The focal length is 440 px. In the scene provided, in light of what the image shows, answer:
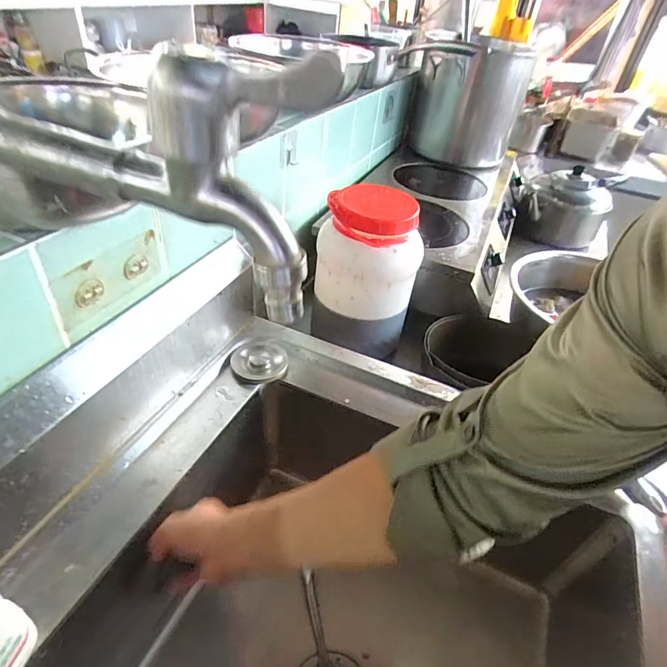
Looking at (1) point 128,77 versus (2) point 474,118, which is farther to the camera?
(2) point 474,118

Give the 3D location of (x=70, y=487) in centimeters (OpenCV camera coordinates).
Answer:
(-28.0, 16.4, 46.9)

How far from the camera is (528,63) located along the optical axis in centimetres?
99.4

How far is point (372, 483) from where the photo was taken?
39.8 centimetres

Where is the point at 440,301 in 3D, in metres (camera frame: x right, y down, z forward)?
(0.199, -0.061, 0.823)

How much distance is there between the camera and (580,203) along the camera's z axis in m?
1.104

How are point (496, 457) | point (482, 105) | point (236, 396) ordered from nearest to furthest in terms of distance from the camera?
point (496, 457) → point (236, 396) → point (482, 105)

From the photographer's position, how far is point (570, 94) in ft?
5.152

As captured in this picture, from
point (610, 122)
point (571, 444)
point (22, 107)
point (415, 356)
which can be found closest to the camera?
point (571, 444)

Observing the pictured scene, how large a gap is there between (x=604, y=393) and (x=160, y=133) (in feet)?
0.834

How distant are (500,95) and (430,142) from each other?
21.2cm

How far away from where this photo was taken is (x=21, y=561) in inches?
16.82

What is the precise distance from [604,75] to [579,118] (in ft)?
3.165

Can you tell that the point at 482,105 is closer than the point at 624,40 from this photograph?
Yes

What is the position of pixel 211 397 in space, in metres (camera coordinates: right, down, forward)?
(-0.171, 0.090, 0.619)

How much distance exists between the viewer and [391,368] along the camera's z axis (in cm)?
66.7

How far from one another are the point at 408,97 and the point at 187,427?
90.0 centimetres

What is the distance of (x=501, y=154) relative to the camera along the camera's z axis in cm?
116.8

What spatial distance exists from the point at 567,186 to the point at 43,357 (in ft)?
3.919

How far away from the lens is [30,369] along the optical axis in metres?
0.425

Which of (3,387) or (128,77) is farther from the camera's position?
(128,77)

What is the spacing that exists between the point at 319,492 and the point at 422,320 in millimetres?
507

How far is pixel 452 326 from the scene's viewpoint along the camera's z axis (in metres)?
0.772
